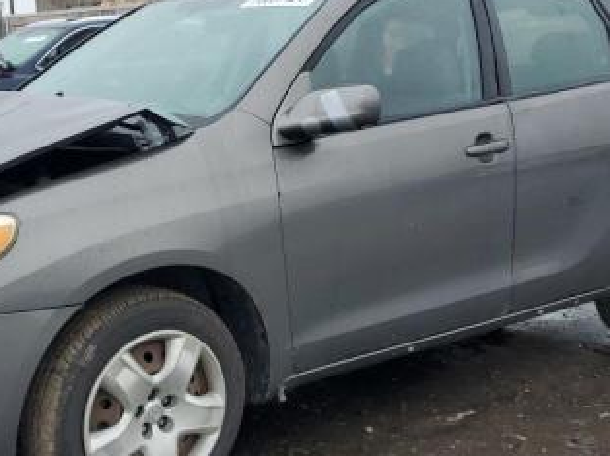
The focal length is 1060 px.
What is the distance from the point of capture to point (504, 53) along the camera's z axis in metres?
4.28

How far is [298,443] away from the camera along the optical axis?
394 centimetres

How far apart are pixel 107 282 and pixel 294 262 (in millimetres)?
705

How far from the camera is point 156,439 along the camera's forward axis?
10.4 feet

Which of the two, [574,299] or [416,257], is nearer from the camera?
[416,257]

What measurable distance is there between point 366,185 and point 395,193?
0.14 metres

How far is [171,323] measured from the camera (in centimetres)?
314

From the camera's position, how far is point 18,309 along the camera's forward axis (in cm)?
281

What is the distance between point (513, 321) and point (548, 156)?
670mm

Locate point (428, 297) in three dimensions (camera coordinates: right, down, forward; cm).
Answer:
(45, 26, 391)

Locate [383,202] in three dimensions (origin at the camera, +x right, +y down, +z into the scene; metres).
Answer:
(0.27, -0.09, 3.69)

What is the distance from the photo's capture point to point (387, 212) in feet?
12.2

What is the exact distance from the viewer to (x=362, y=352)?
147 inches

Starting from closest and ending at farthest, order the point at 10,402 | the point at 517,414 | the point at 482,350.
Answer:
the point at 10,402 < the point at 517,414 < the point at 482,350

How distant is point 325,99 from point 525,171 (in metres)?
1.10

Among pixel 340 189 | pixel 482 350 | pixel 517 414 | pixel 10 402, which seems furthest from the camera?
pixel 482 350

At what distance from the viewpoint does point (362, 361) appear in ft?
12.4

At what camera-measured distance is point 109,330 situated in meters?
2.99

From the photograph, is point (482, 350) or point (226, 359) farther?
point (482, 350)

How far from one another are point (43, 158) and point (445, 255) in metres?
1.55

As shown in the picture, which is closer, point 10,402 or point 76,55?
point 10,402

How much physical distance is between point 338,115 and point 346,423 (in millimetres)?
1334

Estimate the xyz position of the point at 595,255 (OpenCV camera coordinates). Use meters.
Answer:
(1.22, 0.12, 4.59)
